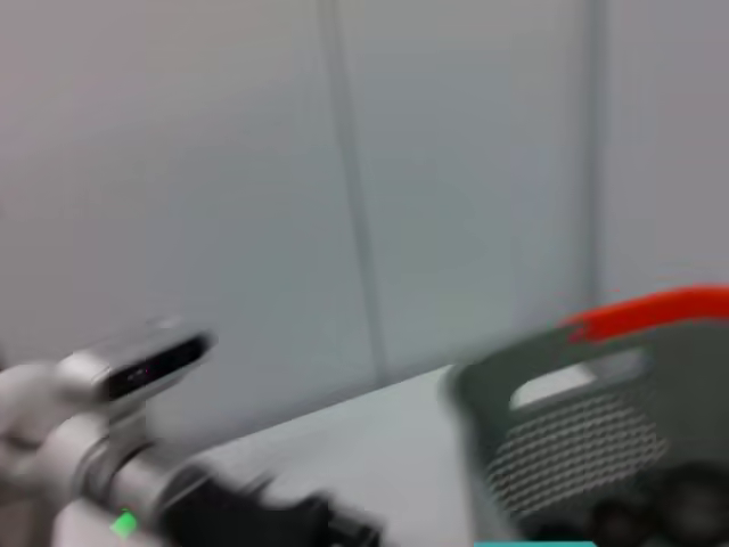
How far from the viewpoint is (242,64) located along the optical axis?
0.677 meters

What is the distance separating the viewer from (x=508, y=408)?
548mm

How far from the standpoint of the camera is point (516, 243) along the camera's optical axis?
0.844 m

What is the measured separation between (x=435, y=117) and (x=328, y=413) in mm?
361

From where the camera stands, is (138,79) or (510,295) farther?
(510,295)

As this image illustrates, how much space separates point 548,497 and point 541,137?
40.5 cm

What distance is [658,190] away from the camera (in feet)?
2.323

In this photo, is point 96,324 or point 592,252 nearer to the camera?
point 96,324

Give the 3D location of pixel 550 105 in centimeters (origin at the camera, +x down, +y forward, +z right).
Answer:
(-19.2, 78.1, 20.2)

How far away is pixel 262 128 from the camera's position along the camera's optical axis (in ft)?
2.316

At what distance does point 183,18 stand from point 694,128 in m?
0.482

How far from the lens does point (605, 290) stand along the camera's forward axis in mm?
865

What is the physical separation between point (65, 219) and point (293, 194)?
22.8 cm

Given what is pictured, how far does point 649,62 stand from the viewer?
0.674 meters

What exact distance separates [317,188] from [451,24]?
219 mm

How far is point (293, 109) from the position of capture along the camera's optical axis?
2.319 ft

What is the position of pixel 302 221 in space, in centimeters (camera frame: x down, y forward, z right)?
(-6.0, 75.7, -7.6)

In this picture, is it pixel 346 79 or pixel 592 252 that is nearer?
pixel 346 79

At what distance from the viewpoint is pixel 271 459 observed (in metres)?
0.756

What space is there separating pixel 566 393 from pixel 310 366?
35.2 centimetres

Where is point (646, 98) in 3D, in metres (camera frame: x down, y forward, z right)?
(-0.176, 0.691, 0.272)
